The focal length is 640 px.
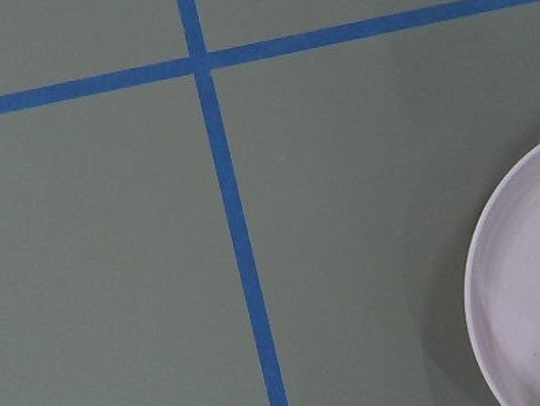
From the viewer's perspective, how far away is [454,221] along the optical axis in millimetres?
372

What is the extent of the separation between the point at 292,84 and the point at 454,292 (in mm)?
155

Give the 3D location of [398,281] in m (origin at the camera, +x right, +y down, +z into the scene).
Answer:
(0.075, 0.046, 0.369)

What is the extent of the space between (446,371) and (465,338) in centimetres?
2.2

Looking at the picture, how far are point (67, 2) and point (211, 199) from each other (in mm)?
140

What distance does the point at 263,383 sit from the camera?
0.36 meters

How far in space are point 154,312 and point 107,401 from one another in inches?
2.19

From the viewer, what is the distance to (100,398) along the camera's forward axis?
35.8cm

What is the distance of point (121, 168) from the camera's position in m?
0.36

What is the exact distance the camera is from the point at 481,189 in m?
0.37

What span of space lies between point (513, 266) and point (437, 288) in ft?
0.15

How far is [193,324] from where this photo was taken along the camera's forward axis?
14.28 inches

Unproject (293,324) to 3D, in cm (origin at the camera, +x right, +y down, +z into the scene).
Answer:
(1.4, 7.0, 36.6)

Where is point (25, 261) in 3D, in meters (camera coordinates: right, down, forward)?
(-0.137, 0.033, 0.360)

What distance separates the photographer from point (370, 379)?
36.6 cm

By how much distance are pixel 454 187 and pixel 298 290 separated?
11.0 centimetres

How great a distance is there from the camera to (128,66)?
0.37 metres

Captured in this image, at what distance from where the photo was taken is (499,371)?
0.36 meters
